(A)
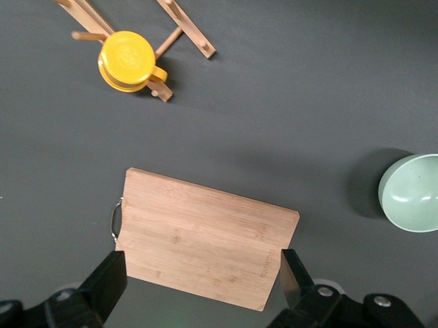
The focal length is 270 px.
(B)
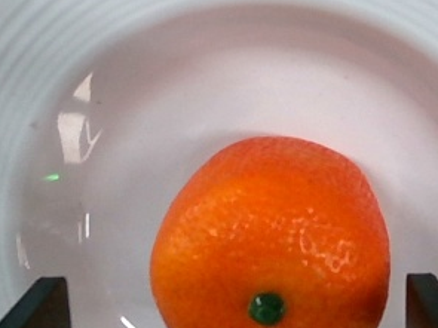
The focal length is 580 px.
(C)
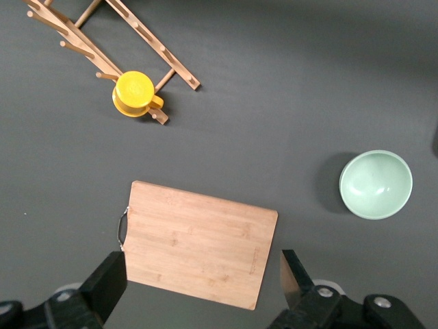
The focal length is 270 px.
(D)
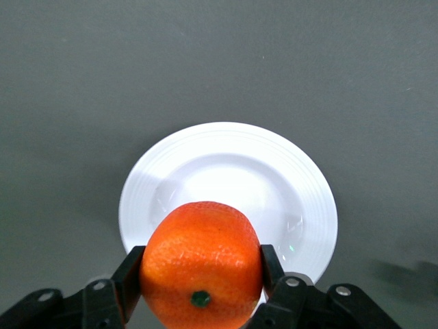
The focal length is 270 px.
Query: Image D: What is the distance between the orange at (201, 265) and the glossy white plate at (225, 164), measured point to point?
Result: 159 millimetres
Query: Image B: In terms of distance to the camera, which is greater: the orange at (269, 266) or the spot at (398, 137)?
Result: the spot at (398, 137)
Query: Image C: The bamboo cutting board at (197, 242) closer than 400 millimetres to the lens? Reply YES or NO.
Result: NO
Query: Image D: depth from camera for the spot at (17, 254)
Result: 344 millimetres
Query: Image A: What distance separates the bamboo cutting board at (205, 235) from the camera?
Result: 517 millimetres
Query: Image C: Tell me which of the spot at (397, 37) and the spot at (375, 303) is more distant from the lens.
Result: the spot at (397, 37)
